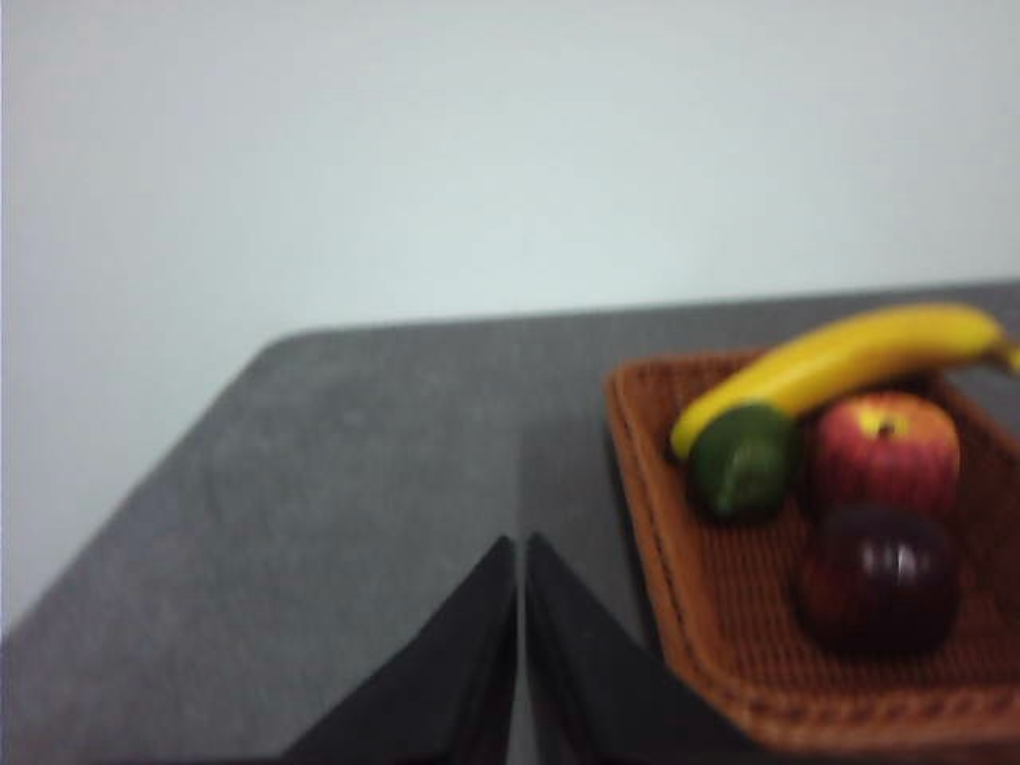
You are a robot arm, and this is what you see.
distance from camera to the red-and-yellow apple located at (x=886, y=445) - 34 centimeters.
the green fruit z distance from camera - 37 centimeters.
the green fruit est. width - 5 centimeters.
